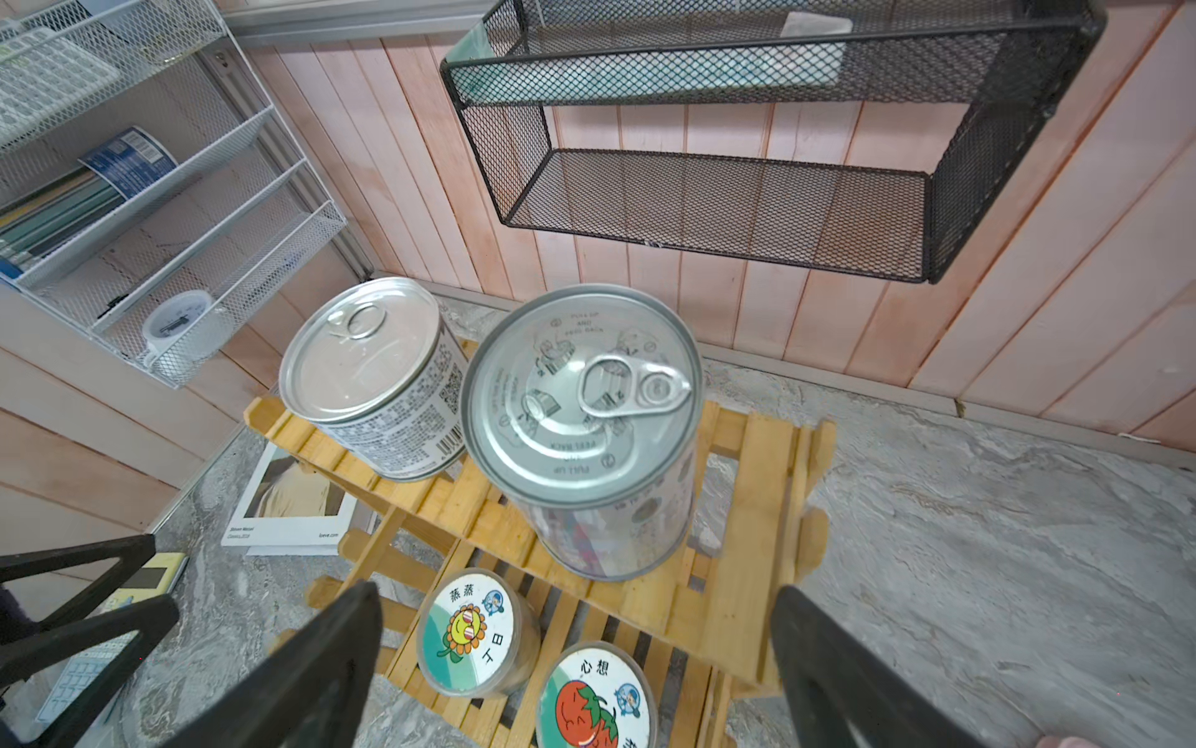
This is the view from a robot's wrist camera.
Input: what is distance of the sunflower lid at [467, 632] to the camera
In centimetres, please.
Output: It's about 33.3 centimetres away.
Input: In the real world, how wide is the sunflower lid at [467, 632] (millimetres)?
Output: 84 millimetres or so.
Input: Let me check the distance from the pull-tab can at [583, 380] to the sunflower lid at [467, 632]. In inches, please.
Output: 11.7 inches
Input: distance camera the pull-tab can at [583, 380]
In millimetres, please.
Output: The camera is 126 millimetres from the pull-tab can at [583, 380].
